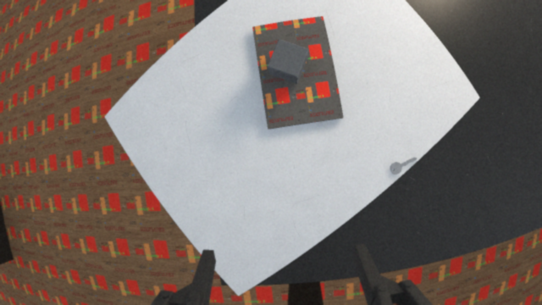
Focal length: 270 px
Measured from the camera, the book at pixel 313,80 is 41 cm away.
Along the camera's viewing axis, the block at pixel 288,61 is 37 cm out.
The distance from the camera to the key at pixel 399,166 is 41 cm.
For the spot at pixel 117,55 versus the spot at pixel 380,130, closer to the camera is the spot at pixel 380,130.
In this image, the depth of the spot at pixel 1,63 is roughly 142 cm.
The estimated depth of the spot at pixel 132,42 from the camera is 128 cm.
